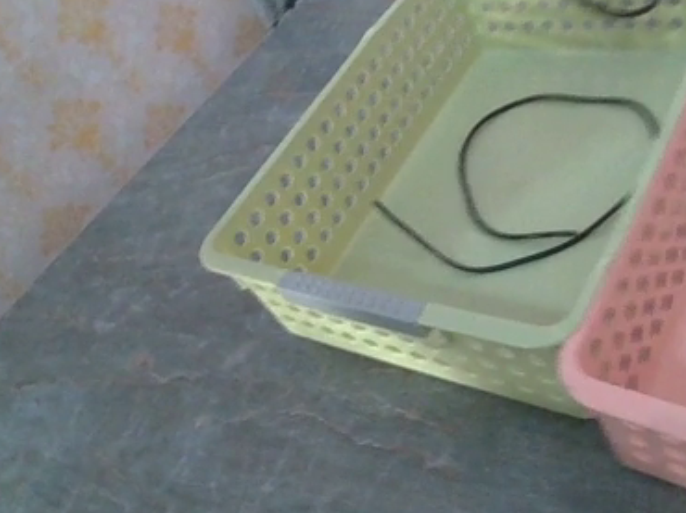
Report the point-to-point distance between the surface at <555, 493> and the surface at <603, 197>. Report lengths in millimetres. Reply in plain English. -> About 174 millimetres apart.
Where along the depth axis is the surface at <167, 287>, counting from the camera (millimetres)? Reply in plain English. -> Maybe 518 millimetres.
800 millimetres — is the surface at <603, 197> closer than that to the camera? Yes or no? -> Yes
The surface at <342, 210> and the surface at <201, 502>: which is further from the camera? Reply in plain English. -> The surface at <342, 210> is deeper.
